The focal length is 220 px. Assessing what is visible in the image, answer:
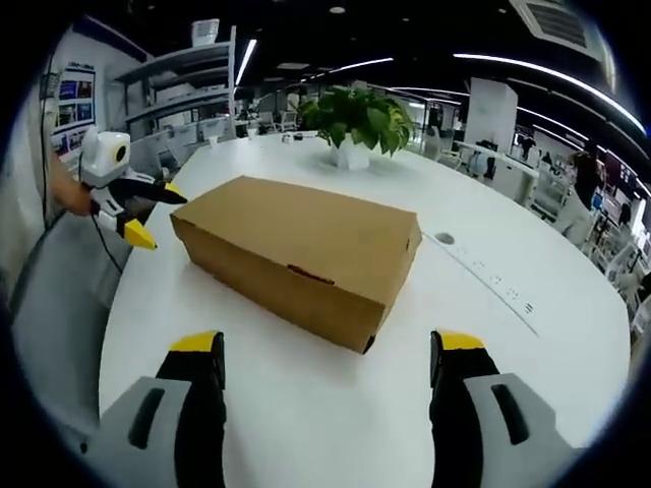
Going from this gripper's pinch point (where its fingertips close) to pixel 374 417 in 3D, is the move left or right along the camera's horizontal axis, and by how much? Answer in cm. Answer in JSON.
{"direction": "right", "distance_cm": 3.1}

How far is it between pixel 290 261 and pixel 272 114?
6.455 meters

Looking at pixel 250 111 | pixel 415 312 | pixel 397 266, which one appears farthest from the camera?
pixel 250 111

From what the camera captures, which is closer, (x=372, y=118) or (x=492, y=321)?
(x=492, y=321)

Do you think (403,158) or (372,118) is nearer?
(372,118)

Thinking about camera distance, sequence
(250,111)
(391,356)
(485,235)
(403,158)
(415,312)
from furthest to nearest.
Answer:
1. (250,111)
2. (403,158)
3. (485,235)
4. (415,312)
5. (391,356)

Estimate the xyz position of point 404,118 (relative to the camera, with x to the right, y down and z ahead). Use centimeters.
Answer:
(24.4, -38.4, 56.5)

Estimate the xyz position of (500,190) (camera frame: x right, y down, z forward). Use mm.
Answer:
(2330, -668, 2110)

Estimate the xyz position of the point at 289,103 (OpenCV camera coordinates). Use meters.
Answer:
(-1.119, -4.136, 5.440)

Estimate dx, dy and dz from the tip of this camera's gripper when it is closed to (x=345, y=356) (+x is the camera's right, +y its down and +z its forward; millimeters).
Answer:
(7, 60, 64)

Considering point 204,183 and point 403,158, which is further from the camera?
point 403,158

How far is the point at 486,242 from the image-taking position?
36.0 cm

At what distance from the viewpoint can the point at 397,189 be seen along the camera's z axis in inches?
22.16

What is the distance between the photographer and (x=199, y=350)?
0.078 meters

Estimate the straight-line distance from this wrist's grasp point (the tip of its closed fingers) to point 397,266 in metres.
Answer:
0.068

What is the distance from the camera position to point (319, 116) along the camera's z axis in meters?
0.596

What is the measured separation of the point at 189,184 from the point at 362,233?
67.5cm

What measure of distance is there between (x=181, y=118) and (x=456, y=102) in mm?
7106

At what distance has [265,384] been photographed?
16.2 cm

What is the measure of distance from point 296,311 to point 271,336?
4.5 cm

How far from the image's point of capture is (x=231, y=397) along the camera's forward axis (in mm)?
146

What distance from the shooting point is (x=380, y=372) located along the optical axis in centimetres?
17.5

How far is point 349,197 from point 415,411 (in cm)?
25.5

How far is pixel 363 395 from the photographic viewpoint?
0.510 feet

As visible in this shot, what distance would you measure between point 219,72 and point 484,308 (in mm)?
4074

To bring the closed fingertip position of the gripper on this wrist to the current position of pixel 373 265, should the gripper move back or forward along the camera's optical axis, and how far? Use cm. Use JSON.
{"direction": "forward", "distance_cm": 3.8}

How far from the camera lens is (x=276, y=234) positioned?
0.658 ft
